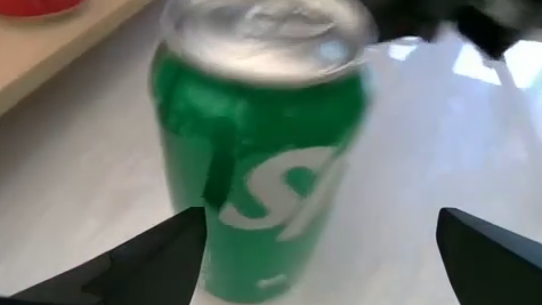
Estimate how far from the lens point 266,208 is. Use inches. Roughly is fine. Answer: 4 inches.
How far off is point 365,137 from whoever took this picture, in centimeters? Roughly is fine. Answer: 25 centimeters.
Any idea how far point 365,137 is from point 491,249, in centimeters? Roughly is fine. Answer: 17 centimeters.
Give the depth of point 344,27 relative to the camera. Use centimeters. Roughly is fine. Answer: 10 centimeters.
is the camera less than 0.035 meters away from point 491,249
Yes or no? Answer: No.
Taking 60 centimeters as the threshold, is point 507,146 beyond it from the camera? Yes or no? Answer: No.
